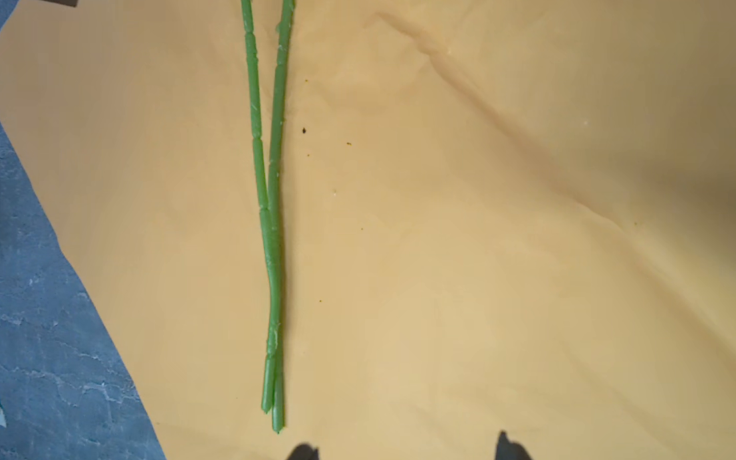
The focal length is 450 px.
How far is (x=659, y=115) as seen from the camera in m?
0.16

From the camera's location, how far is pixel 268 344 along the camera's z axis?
10.00 inches

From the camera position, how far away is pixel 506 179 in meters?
0.19

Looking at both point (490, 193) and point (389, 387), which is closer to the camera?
point (490, 193)

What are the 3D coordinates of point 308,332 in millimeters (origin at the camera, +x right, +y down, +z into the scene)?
(-31, 51, 247)

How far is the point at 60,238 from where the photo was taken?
36.1 cm

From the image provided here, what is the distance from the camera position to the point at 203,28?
27.8 cm

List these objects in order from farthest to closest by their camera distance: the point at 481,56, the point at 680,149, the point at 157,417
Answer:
the point at 157,417 → the point at 481,56 → the point at 680,149

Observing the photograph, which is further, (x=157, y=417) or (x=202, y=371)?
(x=157, y=417)

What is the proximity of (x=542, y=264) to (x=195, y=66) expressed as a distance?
231 mm

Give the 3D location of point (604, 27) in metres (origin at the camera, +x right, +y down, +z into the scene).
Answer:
(0.094, -0.075, 0.168)

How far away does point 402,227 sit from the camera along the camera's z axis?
215mm

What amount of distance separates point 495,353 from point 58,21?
0.38 meters

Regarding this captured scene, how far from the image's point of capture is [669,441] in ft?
0.54

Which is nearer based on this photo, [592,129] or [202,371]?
[592,129]

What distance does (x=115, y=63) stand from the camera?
0.32 metres

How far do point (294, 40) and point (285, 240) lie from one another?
102 millimetres

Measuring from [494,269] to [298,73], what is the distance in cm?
14.2

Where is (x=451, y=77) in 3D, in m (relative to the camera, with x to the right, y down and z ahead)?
(0.039, -0.066, 0.200)

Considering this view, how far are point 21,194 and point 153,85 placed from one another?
0.577 feet

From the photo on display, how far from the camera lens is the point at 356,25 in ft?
0.73

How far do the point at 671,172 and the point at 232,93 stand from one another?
0.749ft

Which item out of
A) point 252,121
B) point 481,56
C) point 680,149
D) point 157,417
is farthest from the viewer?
point 157,417
